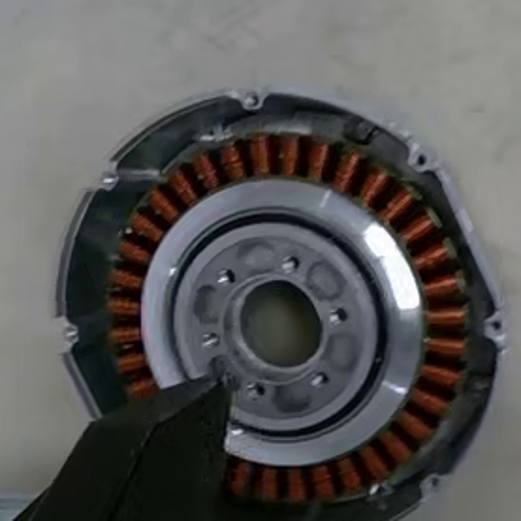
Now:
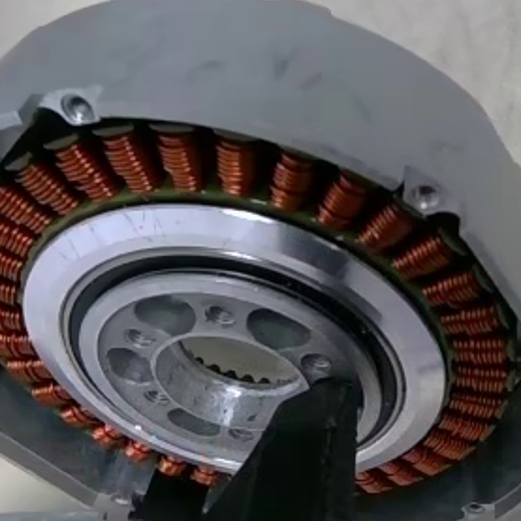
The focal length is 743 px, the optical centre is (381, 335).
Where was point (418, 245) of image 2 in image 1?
moved
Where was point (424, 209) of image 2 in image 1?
on the gripper
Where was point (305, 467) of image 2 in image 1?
on the gripper
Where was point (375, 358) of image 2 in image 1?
moved
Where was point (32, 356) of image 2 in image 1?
on the gripper
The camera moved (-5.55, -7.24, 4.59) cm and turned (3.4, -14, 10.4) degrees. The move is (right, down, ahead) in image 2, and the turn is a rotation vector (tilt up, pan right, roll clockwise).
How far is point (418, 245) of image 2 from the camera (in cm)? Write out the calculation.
Same point in image 1: it moved, so can't triangulate
Estimated depth ≈ 8.4 cm
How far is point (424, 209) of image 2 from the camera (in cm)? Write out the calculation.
Same point in image 1: it moves with the camera, so can't triangulate
Estimated depth ≈ 7.7 cm
